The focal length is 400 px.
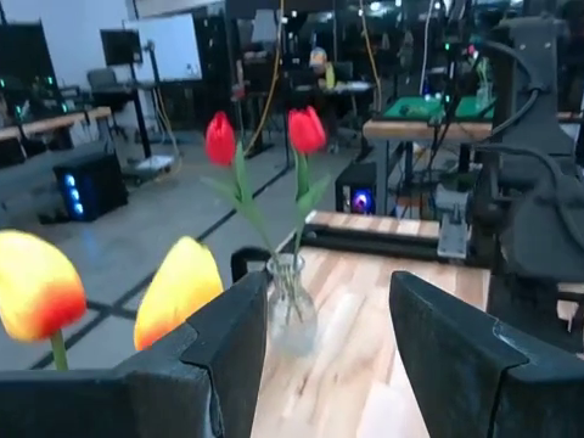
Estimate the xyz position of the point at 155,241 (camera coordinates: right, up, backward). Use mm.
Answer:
(-1016, -167, -2917)

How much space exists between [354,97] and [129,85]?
2370 mm

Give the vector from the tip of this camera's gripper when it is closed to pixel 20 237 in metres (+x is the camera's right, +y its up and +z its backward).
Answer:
(-0.121, 0.012, -0.050)

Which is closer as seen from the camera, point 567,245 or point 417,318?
point 417,318

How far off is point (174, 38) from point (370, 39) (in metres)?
2.50

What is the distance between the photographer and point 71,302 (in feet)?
0.52

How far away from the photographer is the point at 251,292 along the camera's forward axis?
0.296 ft

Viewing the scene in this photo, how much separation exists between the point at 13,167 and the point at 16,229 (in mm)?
532

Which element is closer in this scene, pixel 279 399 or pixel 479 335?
pixel 479 335

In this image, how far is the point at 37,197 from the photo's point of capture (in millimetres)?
3328

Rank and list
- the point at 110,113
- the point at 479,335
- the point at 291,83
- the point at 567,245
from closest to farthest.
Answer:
the point at 479,335
the point at 567,245
the point at 110,113
the point at 291,83

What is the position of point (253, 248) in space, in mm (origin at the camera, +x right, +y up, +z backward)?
(-73, -57, -752)

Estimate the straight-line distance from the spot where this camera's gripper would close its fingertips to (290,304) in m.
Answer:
0.43

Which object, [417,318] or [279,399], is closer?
[417,318]

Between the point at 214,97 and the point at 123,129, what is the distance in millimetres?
1286

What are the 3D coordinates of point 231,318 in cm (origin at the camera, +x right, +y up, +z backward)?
(-1.2, -1.9, -7.6)

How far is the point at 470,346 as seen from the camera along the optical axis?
0.217 ft

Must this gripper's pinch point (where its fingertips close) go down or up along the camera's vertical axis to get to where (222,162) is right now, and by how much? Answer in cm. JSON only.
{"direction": "up", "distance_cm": 7.7}

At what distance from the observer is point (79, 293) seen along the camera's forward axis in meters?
0.16

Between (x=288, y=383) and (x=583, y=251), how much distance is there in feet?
1.18

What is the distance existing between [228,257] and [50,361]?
3.852 feet

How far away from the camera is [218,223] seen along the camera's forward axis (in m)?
3.17

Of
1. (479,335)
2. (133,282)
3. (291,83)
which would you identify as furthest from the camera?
(291,83)

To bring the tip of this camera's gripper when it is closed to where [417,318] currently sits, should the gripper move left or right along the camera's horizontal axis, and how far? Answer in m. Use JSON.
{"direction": "right", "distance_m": 0.018}

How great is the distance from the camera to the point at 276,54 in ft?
14.28

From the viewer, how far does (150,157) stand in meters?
4.69

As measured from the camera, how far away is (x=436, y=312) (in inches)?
3.10
